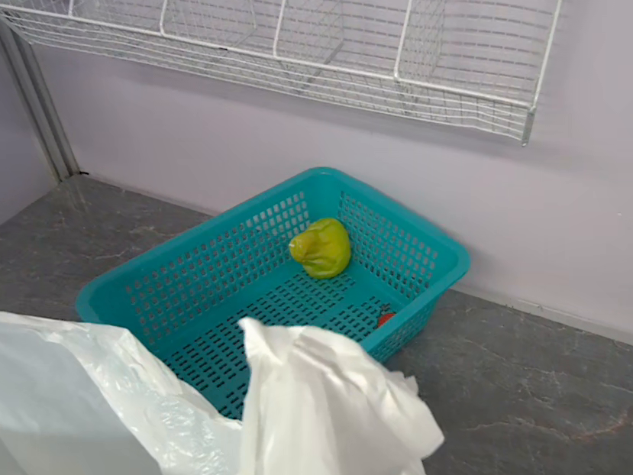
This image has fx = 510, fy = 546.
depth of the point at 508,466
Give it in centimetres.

47.8

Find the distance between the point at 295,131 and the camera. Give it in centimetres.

70.3

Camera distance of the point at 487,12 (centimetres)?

50.7

